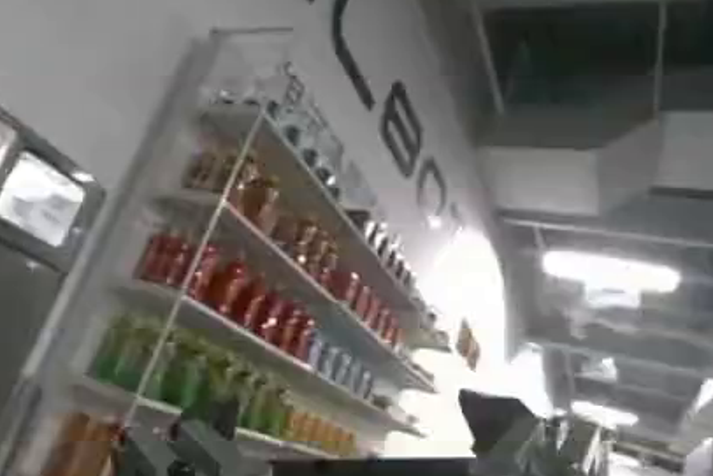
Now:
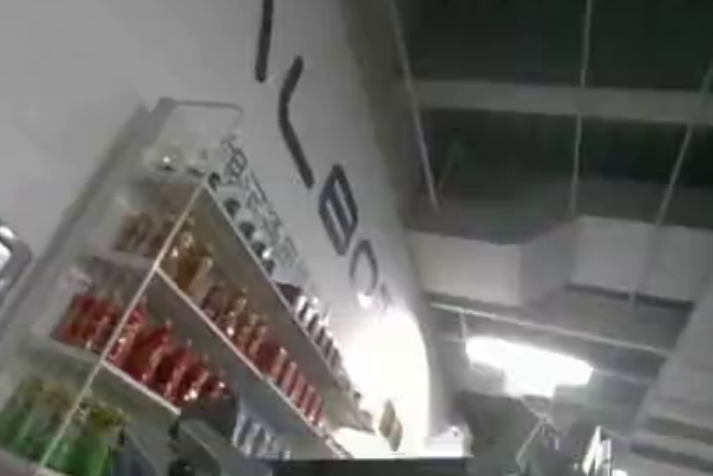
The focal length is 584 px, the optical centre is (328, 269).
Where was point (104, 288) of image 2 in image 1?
[177, 226]
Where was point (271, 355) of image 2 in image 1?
[343, 281]
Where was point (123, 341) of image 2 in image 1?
[200, 275]
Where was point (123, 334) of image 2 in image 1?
[200, 269]
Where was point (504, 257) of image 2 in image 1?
[580, 164]
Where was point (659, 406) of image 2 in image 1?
out of view
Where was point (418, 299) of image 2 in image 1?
[490, 216]
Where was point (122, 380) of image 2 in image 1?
[203, 312]
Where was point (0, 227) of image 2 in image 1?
[74, 170]
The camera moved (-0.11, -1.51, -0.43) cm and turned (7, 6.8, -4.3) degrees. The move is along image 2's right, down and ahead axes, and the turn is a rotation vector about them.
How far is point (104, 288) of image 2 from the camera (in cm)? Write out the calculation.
Same point in image 1: (177, 226)
Lens distortion: small
Corrected for the turn = (177, 226) rotated by (-7, -6.8, 4.3) degrees = (102, 283)
Shift in y = 283 - 288 = -5 px, too small to triangulate
Depth by eye ~ 171.9 cm
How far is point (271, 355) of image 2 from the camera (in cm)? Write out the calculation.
Same point in image 1: (343, 281)
Lens distortion: small
Corrected for the turn = (343, 281) rotated by (-7, -6.8, 4.3) degrees = (270, 352)
Shift in y = 352 - 355 = -3 px, too small to triangulate
Depth by eye ~ 267.7 cm
